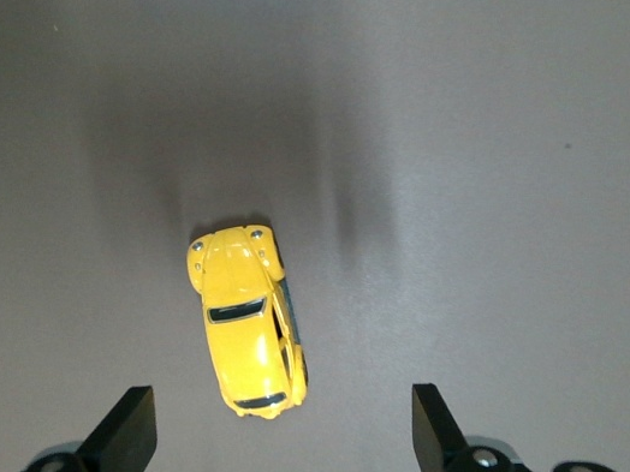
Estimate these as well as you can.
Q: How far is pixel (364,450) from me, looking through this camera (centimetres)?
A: That's 27.0 cm.
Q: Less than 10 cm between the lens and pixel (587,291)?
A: no
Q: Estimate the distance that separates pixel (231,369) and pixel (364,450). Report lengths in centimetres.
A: I'd say 10.4 cm.
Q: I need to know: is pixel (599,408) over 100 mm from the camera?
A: yes
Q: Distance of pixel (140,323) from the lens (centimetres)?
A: The camera is 26.0 cm from pixel (140,323).
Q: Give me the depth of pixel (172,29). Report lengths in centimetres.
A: 23.4 cm, roughly.
